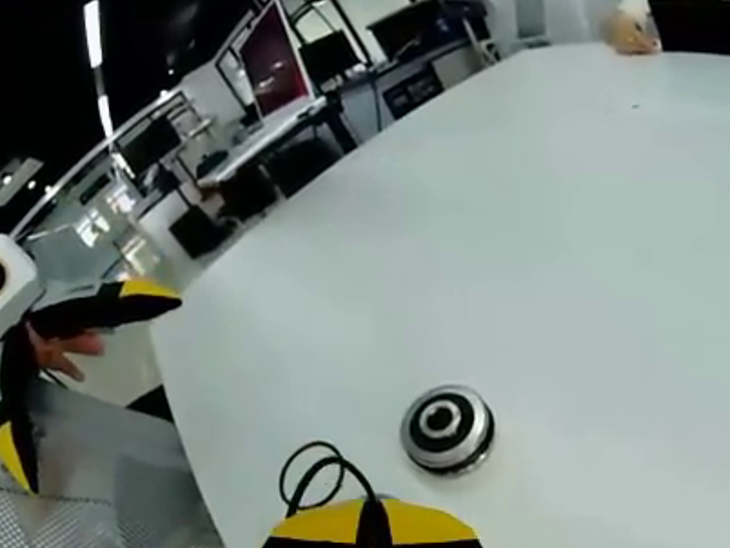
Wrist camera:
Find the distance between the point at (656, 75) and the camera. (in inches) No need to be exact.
17in.

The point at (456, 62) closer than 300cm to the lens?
Yes.

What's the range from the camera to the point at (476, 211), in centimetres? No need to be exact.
33cm.

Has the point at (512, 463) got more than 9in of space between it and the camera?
No.

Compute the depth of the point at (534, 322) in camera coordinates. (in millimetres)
206mm.

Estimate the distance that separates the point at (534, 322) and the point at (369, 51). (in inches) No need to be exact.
162in.

